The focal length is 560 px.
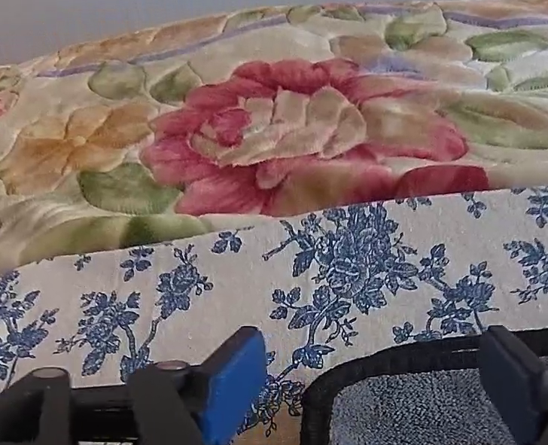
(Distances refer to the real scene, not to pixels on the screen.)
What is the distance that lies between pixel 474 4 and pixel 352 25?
15.7 centimetres

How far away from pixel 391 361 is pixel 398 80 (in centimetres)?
34.8

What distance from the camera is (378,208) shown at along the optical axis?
1.004ft

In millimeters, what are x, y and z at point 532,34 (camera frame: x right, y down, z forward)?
(280, -210, 547)

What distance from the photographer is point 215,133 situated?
46.4 centimetres

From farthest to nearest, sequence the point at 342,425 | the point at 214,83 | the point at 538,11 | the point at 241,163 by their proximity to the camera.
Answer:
the point at 538,11, the point at 214,83, the point at 241,163, the point at 342,425

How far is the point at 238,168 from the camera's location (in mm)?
411

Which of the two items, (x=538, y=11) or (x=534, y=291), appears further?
(x=538, y=11)

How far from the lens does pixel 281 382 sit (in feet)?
0.735

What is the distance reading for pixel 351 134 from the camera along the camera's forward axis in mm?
431

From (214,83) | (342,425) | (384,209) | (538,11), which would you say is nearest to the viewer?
(342,425)

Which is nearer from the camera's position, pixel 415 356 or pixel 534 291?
pixel 415 356

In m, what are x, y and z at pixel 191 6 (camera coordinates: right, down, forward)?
(-0.230, -0.556, 1.381)

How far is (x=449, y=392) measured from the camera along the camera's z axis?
0.194m

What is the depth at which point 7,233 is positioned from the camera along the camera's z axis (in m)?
0.379

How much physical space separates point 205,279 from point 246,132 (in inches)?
7.98

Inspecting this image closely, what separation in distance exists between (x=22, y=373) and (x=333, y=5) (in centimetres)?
55.4

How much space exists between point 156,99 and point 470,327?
1.323 feet

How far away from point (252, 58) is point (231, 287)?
0.356 metres

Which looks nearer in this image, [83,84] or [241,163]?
[241,163]

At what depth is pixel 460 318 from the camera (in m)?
0.236

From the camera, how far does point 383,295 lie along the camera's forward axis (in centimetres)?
25.8

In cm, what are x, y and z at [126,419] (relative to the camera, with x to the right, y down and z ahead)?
(-2.8, 3.5, 9.5)
